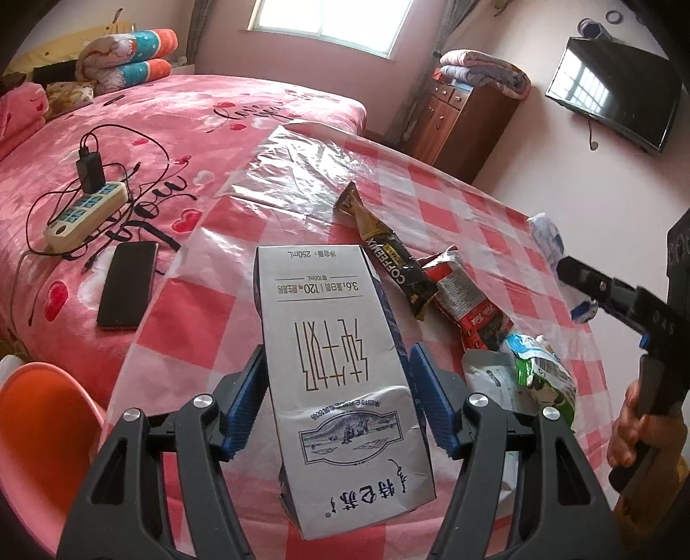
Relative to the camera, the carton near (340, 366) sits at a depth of 9.7 centimetres.
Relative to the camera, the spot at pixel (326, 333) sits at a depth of 10.4 centimetres.
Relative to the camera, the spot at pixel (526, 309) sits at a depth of 27.1 centimetres.
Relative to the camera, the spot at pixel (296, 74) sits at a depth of 188.2 centimetres.
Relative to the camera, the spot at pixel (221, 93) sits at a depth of 82.8 centimetres.
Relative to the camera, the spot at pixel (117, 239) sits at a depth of 26.9 centimetres.
